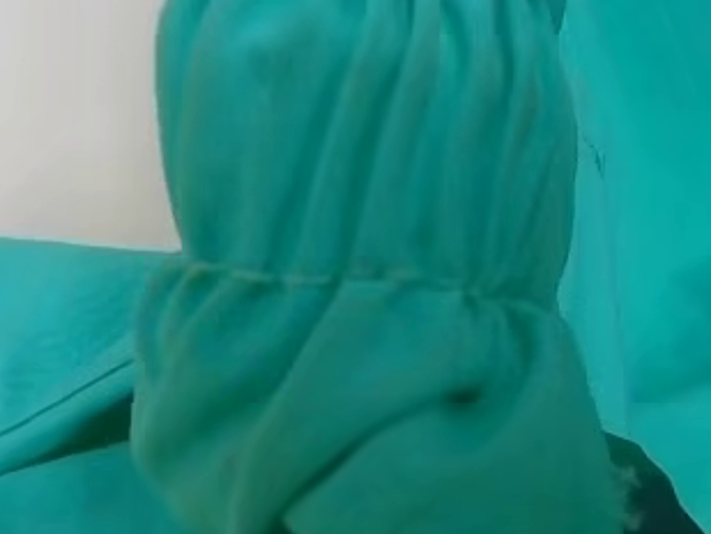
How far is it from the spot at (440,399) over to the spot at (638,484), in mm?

~16 millimeters

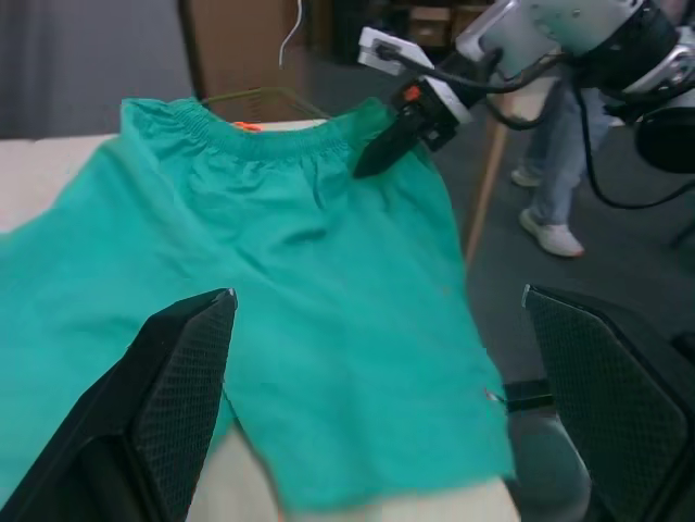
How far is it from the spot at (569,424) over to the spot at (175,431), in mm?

~76 millimeters

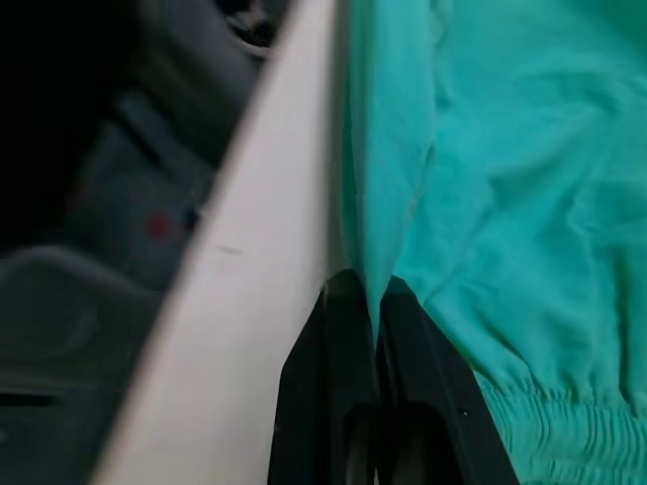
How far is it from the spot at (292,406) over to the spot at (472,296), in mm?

~71 millimeters

